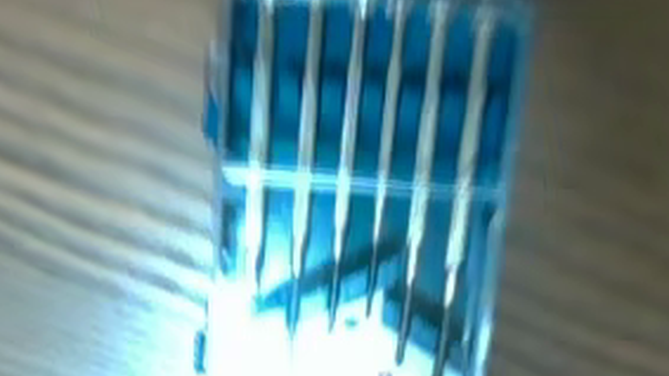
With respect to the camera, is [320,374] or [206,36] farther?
[320,374]

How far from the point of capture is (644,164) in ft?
0.637

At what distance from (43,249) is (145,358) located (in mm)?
40

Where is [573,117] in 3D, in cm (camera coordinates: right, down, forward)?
(6.1, -1.8, 19.2)

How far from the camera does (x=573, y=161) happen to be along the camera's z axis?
0.195 meters

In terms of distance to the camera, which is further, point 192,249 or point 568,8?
point 192,249

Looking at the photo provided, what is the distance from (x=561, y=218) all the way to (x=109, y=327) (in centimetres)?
12.4

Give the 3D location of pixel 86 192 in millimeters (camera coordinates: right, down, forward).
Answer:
(-63, 1, 203)

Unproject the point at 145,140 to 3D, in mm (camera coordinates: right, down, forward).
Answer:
(-47, -12, 198)

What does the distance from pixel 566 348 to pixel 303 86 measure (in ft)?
0.337

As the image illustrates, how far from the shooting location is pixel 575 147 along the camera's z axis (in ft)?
0.636

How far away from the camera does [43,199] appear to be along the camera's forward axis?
0.204 meters

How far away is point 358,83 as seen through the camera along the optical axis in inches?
7.24

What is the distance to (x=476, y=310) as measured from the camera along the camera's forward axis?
0.203 metres

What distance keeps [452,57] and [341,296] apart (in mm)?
68

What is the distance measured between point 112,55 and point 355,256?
0.257 ft

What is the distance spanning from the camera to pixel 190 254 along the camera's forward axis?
20.7cm

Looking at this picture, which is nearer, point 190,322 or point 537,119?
point 537,119

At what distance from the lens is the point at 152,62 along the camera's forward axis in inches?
7.58

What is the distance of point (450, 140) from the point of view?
0.187 metres

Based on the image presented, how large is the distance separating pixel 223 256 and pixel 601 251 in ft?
0.328
